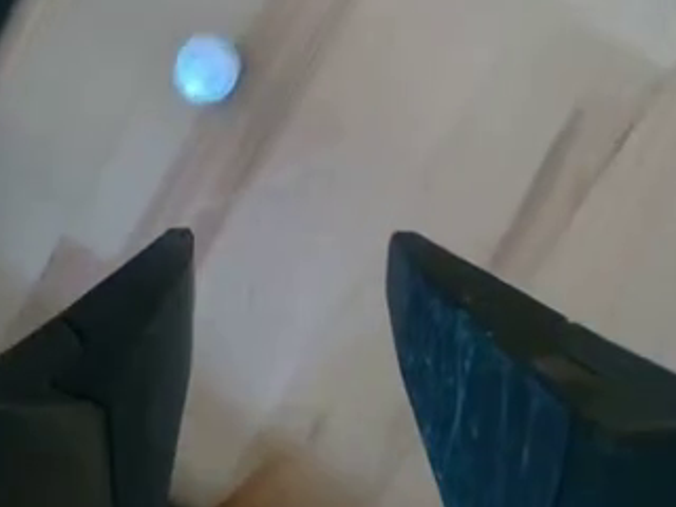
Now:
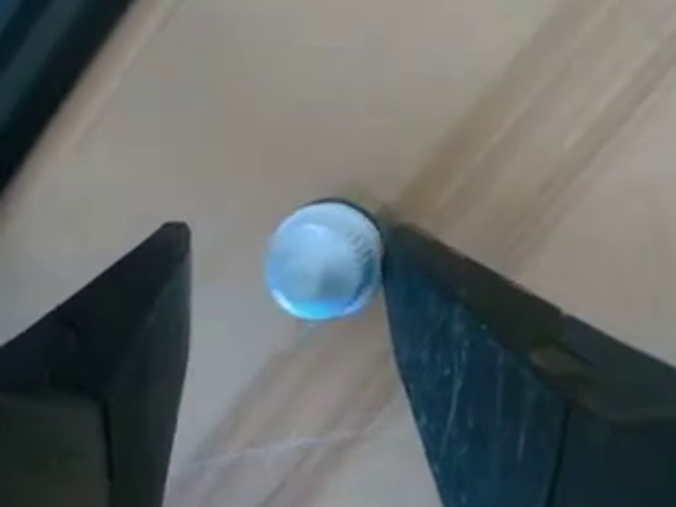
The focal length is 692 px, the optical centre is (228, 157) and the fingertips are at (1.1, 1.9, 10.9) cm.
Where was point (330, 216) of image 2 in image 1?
[204, 46]
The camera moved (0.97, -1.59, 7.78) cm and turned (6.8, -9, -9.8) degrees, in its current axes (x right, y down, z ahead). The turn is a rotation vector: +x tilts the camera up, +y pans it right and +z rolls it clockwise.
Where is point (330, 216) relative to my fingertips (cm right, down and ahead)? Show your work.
Same point in image 1: (204, 46)
Lens distortion: small
Without the rotation = (204, 46) rotated by (-6.8, 9, 9.8) degrees = (325, 135)
Shift in y = 135 - 216 = -81 px
Pixels from centre = 135 - 157 = -22 px
Depth = (focal length × move down - pixels from centre × move ahead) / shift = (692 × (-1.59) - (-22) × 7.78) / (-81) = (-1100.28 - (-171.16)) / (-81) = -929.12 / (-81) = 11.5 cm
Right of the camera = (x - centre x) × depth / focal length = (330 - 228) × 11.5 / 692 = 1.7 cm
Down from the camera = (y - centre y) × depth / focal length = (216 - 157) × 11.5 / 692 = 1.0 cm
Offset = (right, down, depth) - fingertips = (1.7, 1.0, 11.5) - (1.1, 1.9, 10.9) = (0.6, -0.9, 0.6) cm
Between the fingers? maybe
